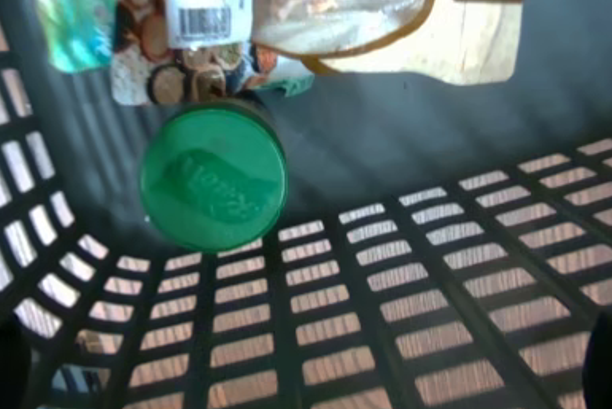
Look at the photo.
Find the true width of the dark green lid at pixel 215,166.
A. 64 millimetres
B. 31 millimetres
A

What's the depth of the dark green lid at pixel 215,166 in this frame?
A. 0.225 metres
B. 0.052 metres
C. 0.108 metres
A

